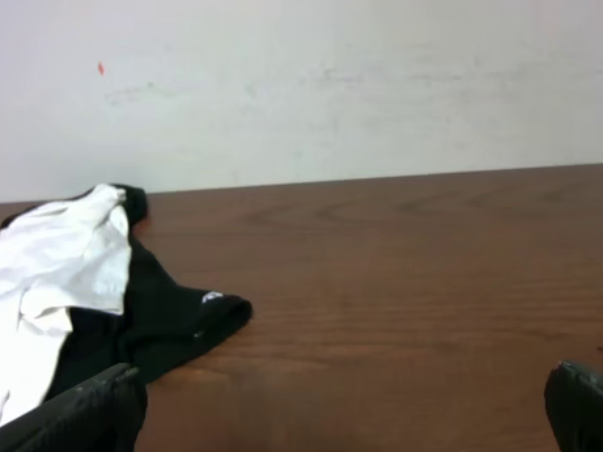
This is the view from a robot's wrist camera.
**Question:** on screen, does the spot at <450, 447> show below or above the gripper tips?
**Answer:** below

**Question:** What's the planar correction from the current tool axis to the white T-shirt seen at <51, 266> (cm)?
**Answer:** left: 26.3 centimetres, then down: 11.9 centimetres

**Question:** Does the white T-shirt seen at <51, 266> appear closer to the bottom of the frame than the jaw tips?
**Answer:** no

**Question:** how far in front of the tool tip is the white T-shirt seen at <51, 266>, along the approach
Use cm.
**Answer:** 25.3 centimetres

